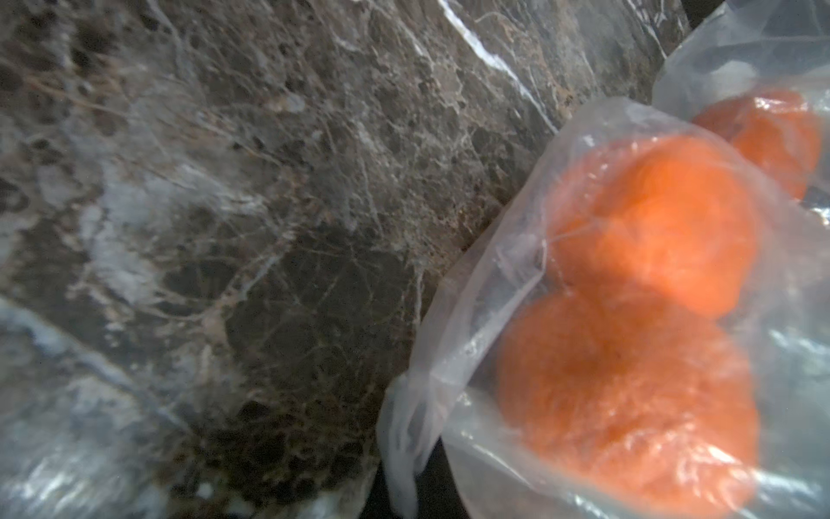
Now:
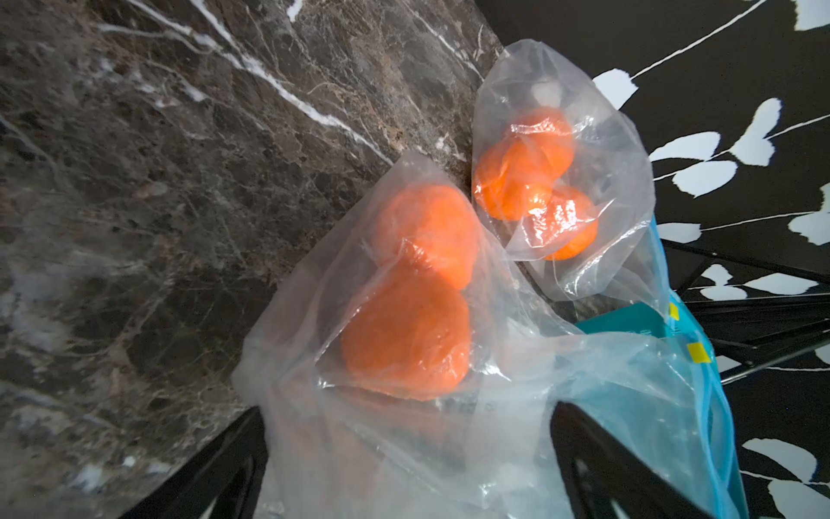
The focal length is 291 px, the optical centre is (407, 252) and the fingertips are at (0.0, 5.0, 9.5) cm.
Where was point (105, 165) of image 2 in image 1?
[237, 57]
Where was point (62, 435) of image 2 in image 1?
[125, 432]
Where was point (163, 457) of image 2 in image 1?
[247, 493]
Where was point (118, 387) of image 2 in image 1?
[206, 374]
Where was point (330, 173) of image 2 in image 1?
[489, 130]
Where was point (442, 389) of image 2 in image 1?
[678, 513]
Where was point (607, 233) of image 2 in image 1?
out of view
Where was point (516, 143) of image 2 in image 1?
[756, 126]
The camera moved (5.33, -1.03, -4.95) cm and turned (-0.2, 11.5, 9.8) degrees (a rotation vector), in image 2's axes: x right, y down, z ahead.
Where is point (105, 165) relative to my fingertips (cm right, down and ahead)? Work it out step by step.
Match in image 1: (237, 57)
Lens distortion: small
Corrected for the turn = (237, 57) rotated by (0.2, -11.5, -9.8) degrees = (107, 65)
Shift in y = 65 − 165 = -100 px
Pixels from centre = 65 − 252 = -187 px
Depth = (focal length × move down − pixels from centre × move ahead) ÷ shift = (291 × (-1.03) − (-187) × (-4.95)) ÷ (-100) = (-299.73 − 925.65) ÷ (-100) = -1225.38 ÷ (-100) = 12.3 cm
Right of the camera ≈ -12.8 cm
Down from the camera ≈ -3.4 cm
From the fingertips = (right, down, depth) − fingertips = (-12.8, -3.4, 12.3) − (0.0, 5.0, 9.5) = (-12.8, -8.4, 2.8) cm
Is that point where the fingertips would close? no
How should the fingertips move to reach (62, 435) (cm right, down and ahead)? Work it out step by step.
Match in image 1: (125, 432)
Lens distortion: small
Corrected for the turn = (125, 432) rotated by (0.2, -11.5, -9.8) degrees = (33, 538)
Shift in y = 538 − 435 = 103 px
Pixels from centre = 538 − 252 = 286 px
Depth = (focal length × move down − pixels from centre × move ahead) ÷ shift = (291 × (-1.03) − 286 × (-4.95)) ÷ 103 = (-299.73 − (-1415.7)) ÷ 103 = 1115.97 ÷ 103 = 10.8 cm
Right of the camera ≈ -12.9 cm
Down from the camera ≈ 6.4 cm
From the fingertips = (right, down, depth) − fingertips = (-12.9, 6.4, 10.8) − (0.0, 5.0, 9.5) = (-12.9, 1.4, 1.3) cm
Is that point where the fingertips would close? no
